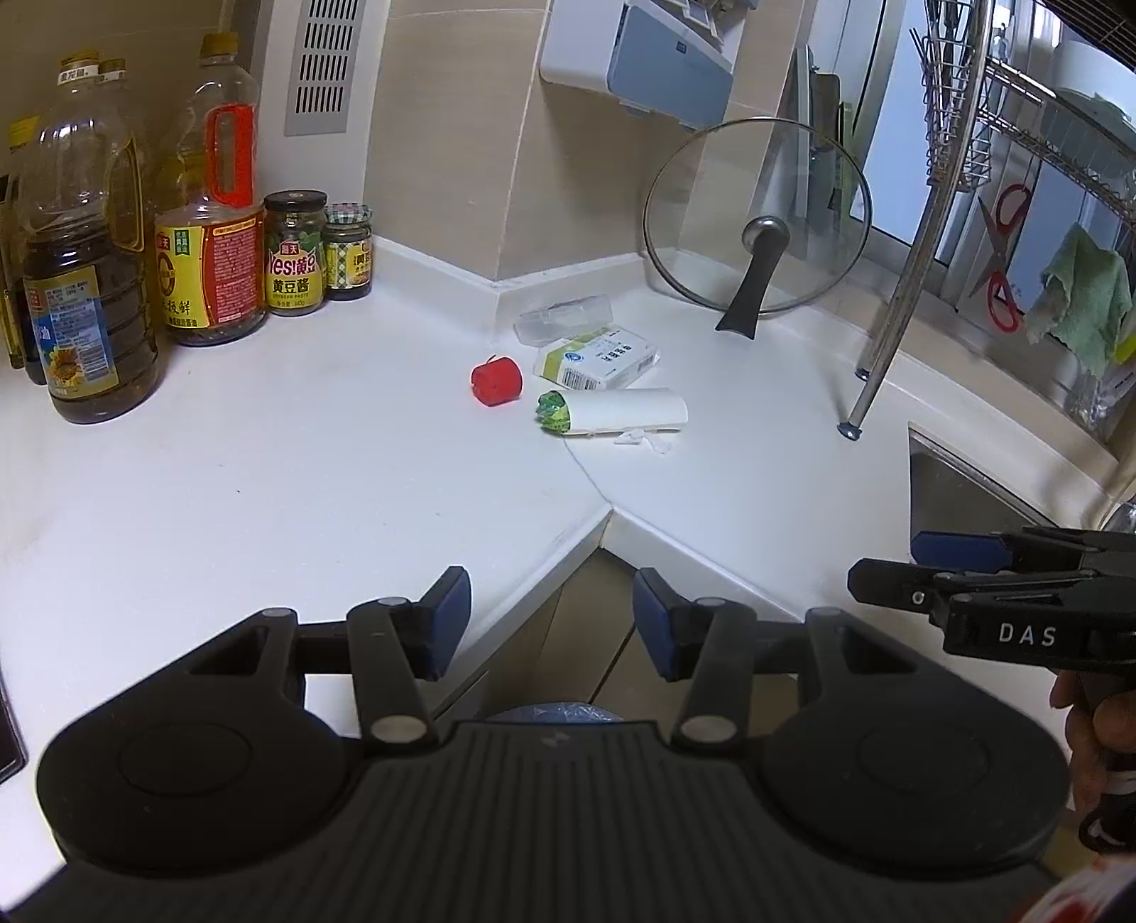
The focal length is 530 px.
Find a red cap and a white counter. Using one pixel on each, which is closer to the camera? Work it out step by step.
Red cap: pixel (495, 380), depth ~ 41.5 cm
White counter: pixel (320, 469), depth ~ 32.7 cm
Depths: 32.7 < 41.5
Closer to the camera: white counter
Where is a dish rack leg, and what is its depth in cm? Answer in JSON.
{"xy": [895, 327], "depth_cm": 45.4}
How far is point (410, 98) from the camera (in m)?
0.46
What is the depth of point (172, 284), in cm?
36.7
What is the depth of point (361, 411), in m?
0.39
